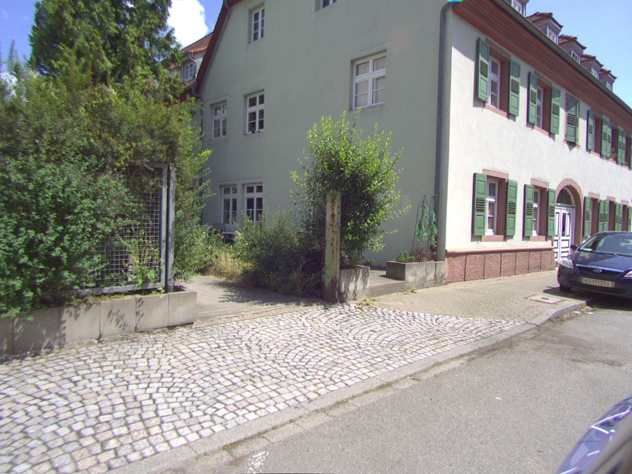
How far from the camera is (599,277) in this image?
865cm

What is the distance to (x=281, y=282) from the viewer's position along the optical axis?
7652 mm

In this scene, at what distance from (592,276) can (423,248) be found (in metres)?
3.45

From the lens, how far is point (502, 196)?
38.8ft

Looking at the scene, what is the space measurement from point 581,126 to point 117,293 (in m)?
17.4

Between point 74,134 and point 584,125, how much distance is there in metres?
18.0

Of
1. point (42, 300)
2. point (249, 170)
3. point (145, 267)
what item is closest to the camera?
point (42, 300)

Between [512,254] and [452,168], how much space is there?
159 inches

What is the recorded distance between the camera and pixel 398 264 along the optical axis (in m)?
8.69

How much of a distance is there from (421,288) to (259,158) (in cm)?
778

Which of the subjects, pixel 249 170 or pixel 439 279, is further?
pixel 249 170

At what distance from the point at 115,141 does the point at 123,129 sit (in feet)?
1.02

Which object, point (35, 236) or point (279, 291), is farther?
point (279, 291)

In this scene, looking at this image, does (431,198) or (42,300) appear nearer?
(42,300)

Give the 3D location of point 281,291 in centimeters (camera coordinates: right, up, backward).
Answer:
(-68, -102, -764)

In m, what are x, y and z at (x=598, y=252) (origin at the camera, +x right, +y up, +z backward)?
(6.23, -0.34, -9.16)

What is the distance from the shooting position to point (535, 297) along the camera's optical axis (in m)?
8.31

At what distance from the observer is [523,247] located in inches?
491

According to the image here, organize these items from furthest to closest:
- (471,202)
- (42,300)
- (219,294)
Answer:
(471,202)
(219,294)
(42,300)

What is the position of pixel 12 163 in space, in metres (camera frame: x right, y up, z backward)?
(-2.87, 0.67, -3.51)

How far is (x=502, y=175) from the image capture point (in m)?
11.6

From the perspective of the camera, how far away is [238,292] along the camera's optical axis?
7.49 metres

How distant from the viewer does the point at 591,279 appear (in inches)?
345
